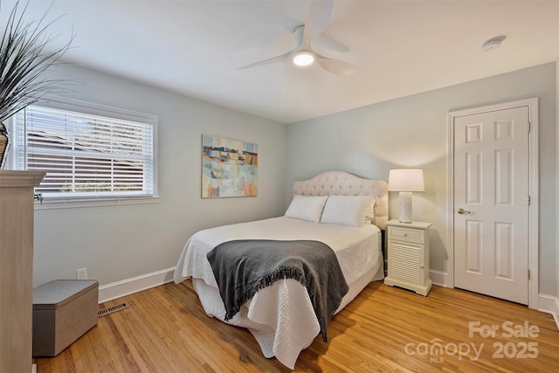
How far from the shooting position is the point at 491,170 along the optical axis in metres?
2.52

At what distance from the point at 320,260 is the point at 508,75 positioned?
285cm

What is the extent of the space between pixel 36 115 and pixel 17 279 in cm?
182

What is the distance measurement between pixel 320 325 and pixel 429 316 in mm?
1267

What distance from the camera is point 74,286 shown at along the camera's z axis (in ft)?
6.30

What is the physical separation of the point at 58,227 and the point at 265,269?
2.07 metres

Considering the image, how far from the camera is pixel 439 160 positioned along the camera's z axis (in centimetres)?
285

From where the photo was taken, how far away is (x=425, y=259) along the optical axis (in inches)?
104

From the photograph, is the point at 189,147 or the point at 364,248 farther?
the point at 189,147

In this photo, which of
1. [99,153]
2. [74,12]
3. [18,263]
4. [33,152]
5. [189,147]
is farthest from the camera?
[189,147]

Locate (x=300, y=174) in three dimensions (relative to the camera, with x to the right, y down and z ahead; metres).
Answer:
(0.39, -0.24, 4.36)

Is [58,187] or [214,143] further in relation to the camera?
[214,143]

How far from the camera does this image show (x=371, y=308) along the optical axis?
229 centimetres

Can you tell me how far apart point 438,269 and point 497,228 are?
0.80 meters

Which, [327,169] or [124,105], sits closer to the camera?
[124,105]

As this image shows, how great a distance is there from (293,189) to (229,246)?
2.49 m

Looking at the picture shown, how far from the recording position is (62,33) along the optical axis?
5.91 feet

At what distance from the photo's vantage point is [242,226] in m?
2.86

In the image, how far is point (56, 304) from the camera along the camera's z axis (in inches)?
64.6

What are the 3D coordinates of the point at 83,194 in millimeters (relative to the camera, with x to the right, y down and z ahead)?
(-2011, 81, 2322)

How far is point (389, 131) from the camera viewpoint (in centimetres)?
324

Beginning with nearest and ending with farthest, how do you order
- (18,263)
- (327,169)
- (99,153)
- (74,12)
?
(18,263)
(74,12)
(99,153)
(327,169)

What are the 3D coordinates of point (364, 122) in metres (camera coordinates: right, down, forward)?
(1.31, -0.98, 3.48)
